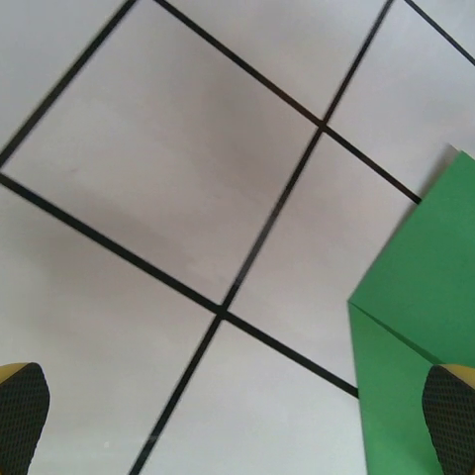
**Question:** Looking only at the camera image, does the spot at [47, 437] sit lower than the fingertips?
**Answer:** Yes

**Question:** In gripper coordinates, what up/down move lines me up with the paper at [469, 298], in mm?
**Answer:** Down 45 mm

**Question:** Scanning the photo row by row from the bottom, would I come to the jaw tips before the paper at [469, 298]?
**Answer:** Yes

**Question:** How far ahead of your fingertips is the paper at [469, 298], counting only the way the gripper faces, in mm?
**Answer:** 99 mm

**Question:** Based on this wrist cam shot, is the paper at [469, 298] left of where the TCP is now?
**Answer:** No

